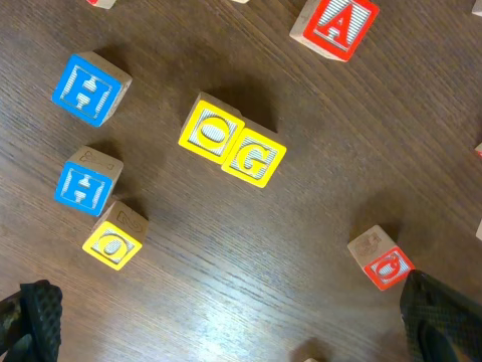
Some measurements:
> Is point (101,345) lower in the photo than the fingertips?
yes
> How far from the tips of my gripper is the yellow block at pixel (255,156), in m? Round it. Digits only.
0.12
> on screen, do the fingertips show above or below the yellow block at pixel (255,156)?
below
